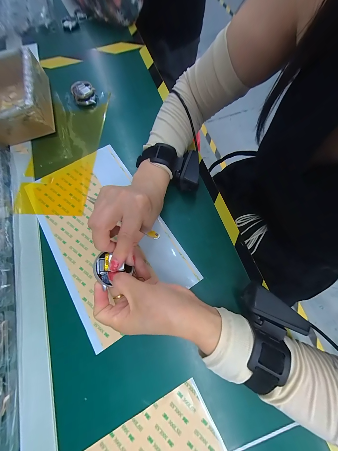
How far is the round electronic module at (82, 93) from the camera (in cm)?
38.6
